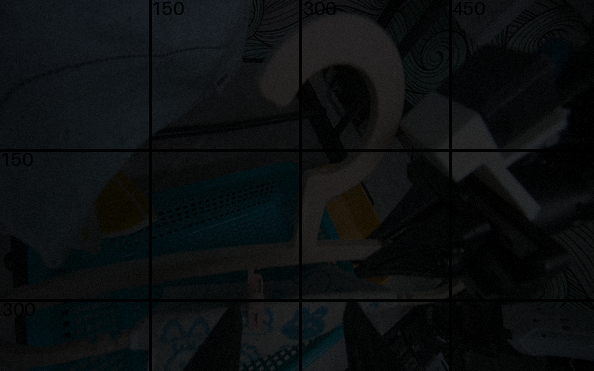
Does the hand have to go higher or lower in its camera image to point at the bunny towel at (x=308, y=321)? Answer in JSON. {"estimate": "down"}
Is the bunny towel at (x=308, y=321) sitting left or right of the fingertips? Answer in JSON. {"estimate": "right"}
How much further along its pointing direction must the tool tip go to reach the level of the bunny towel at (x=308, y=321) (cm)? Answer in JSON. {"estimate_cm": 6.5}
